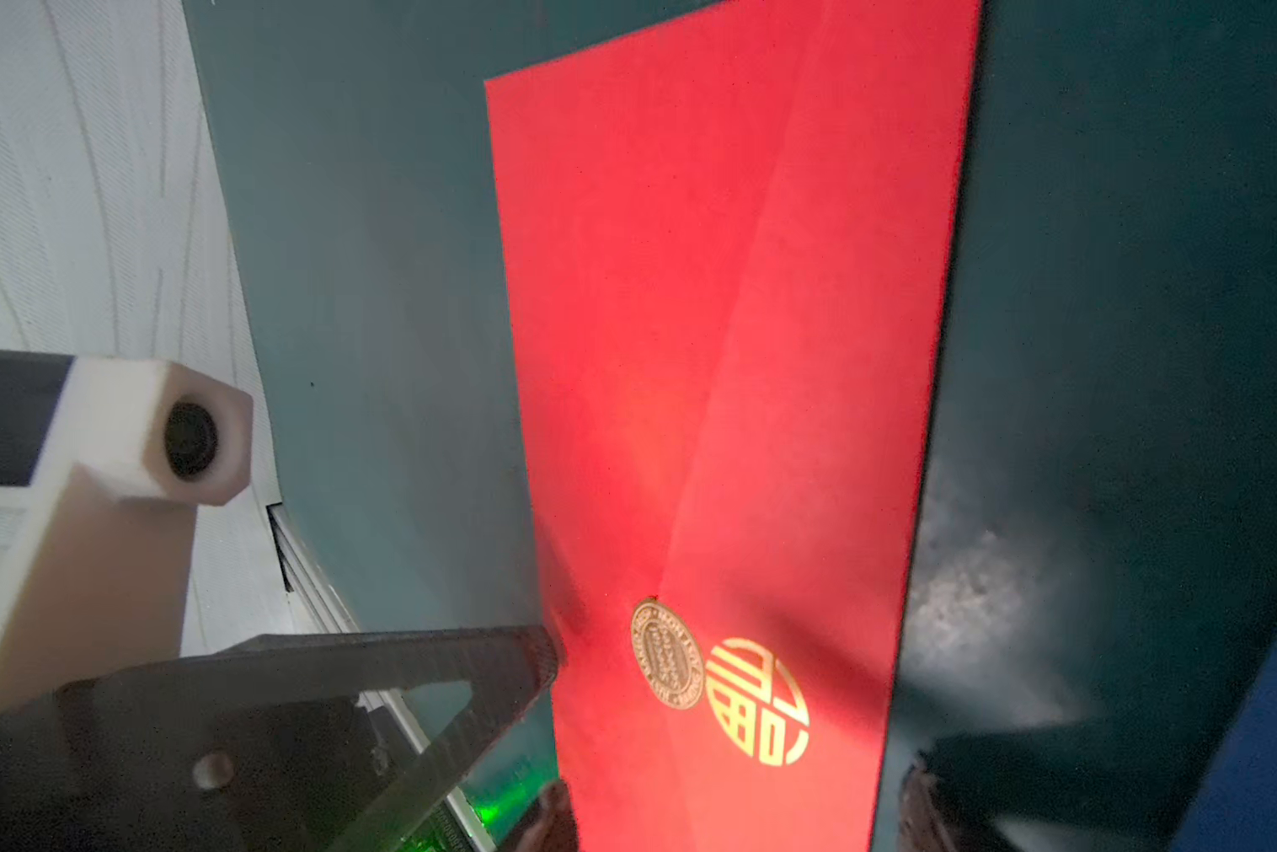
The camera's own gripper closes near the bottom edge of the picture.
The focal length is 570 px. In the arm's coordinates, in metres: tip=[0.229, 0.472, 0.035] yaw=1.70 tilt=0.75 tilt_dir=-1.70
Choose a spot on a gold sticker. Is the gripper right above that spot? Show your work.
Gold sticker: pixel (664, 644)
Spot straight below the gripper: (795, 756)
Error right in the picture: about -0.037 m
Error up in the picture: about 0.008 m
Picture right, in the arm's axes = (cos(yaw), sin(yaw)) = (cos(1.70), sin(1.70)) = (-0.129, 0.992)
Picture up, in the arm's axes = (-sin(yaw), cos(yaw)) = (-0.992, -0.129)
Move = error right * picture right + error up * picture up = -0.037 * (-0.129, 0.992) + 0.008 * (-0.992, -0.129) = (-0.003, -0.038) m
Goal = tip + move = (0.229, 0.472) + (-0.003, -0.038) = (0.226, 0.434) m
Distance to move = sqrt((-0.003)^2 + (-0.038)^2) = 0.038 m
Lined up (within 0.02 m)? 0.038 >= 0.02, so no
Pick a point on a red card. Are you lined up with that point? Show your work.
Red card: pixel (725, 163)
Spot straight below the gripper: (795, 756)
Error right in the picture: about -0.016 m
Error up in the picture: about 0.098 m
Picture right, in the arm's axes = (cos(yaw), sin(yaw)) = (cos(1.70), sin(1.70)) = (-0.129, 0.992)
Picture up, in the arm's axes = (-sin(yaw), cos(yaw)) = (-0.992, -0.129)
Move = error right * picture right + error up * picture up = -0.016 * (-0.129, 0.992) + 0.098 * (-0.992, -0.129) = (-0.095, -0.029) m
Goal = tip + move = (0.229, 0.472) + (-0.095, -0.029) = (0.134, 0.443) m
Distance to move = sqrt((-0.095)^2 + (-0.029)^2) = 0.099 m
Lined up (within 0.02 m)? 0.099 >= 0.02, so no
